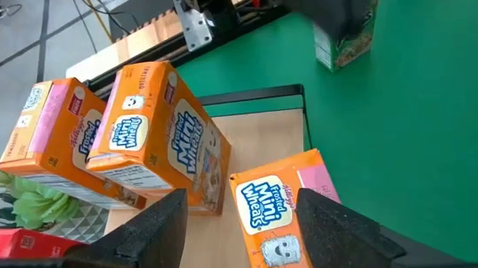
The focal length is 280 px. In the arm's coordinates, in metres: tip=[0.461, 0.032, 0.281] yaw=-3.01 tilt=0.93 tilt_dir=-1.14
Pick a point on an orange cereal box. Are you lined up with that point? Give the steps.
Orange cereal box: pixel (272, 223)
Spot straight below the gripper: (249, 206)
Error right in the image: about 0.008 m
Error up in the image: about -0.007 m
Image right, in the arm's axes = (cos(yaw), sin(yaw)) = (cos(-3.01), sin(-3.01)) = (-0.991, -0.131)
Image up, in the arm's axes = (-sin(yaw), cos(yaw)) = (0.131, -0.991)
Move = error right * image right + error up * image up = 0.008 * (-0.991, -0.131) + (-0.007) * (0.131, -0.991) = (-0.009, 0.006) m
Goal = tip + move = (0.461, 0.032) + (-0.009, 0.006) = (0.452, 0.038) m
Length of the move = sqrt((-0.009)^2 + 0.006^2) = 0.011 m
Lined up (within 0.02 m)? 0.011 < 0.02, so yes
